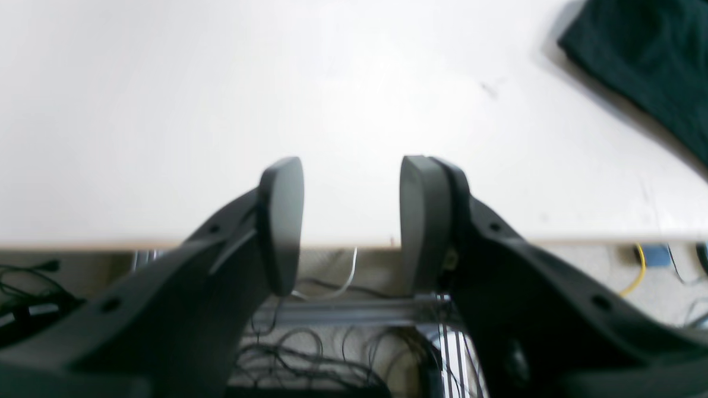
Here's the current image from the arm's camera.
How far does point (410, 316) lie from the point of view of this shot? 863 millimeters
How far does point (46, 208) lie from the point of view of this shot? 209 millimeters
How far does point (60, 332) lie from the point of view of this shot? 53 millimeters
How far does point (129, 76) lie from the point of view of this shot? 229 millimeters
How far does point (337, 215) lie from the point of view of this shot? 202 millimeters
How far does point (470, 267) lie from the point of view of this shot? 85 millimeters
